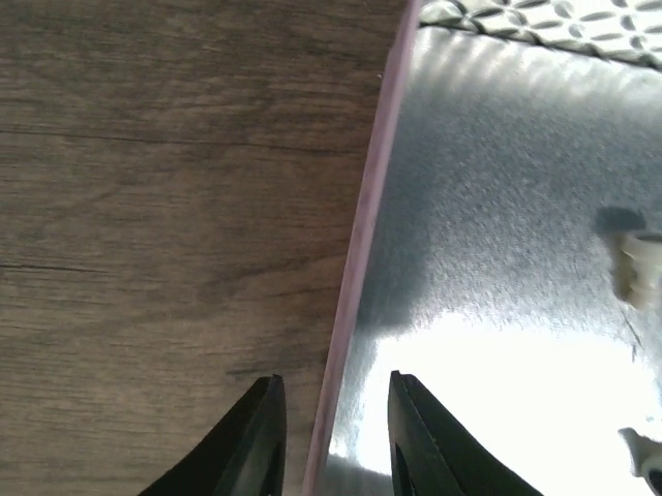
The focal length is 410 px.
> i need the depth for the point at x=367, y=441
(Unit: mm)
138
> Measure the point at x=415, y=475 to the point at x=528, y=82, straight line. (Unit: mm)
119
> What's the camera's distance to the point at x=528, y=82? (Unit: mm)
127
